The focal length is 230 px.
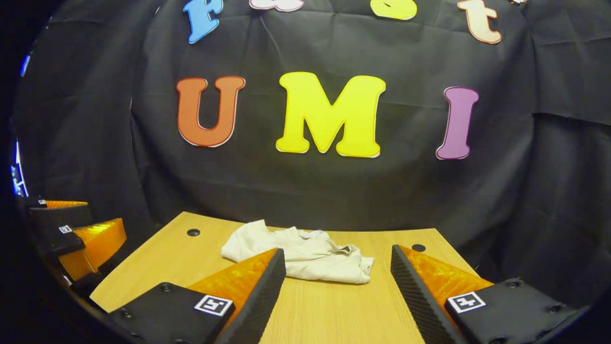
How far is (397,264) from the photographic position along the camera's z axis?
0.136 metres

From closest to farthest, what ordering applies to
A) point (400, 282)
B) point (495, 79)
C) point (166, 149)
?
point (400, 282), point (495, 79), point (166, 149)

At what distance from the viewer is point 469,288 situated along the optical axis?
0.246 feet

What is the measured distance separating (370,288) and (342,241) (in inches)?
12.06

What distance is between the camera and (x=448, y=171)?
78.9cm

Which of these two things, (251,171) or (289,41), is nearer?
(289,41)

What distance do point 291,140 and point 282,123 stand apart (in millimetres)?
83

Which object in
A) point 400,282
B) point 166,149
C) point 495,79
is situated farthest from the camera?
point 166,149

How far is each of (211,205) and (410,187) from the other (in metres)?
0.890

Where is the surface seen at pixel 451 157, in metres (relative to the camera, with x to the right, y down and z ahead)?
(0.595, -0.055, 0.766)

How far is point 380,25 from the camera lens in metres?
0.658

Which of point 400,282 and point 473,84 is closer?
point 400,282

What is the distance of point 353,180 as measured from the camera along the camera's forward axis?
861mm

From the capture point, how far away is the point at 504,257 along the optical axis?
0.697 meters

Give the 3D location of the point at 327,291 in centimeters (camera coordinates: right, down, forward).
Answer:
(5.1, 40.6, 57.1)

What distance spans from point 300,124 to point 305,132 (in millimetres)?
38

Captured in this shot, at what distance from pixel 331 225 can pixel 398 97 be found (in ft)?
2.193

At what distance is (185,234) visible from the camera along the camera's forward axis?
835mm

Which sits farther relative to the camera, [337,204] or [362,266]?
[337,204]

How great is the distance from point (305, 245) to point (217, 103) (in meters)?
0.703

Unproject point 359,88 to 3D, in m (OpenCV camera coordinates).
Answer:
(0.193, -0.351, 0.751)

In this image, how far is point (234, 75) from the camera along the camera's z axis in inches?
30.87

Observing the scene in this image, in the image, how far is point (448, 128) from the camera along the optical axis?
0.734 meters
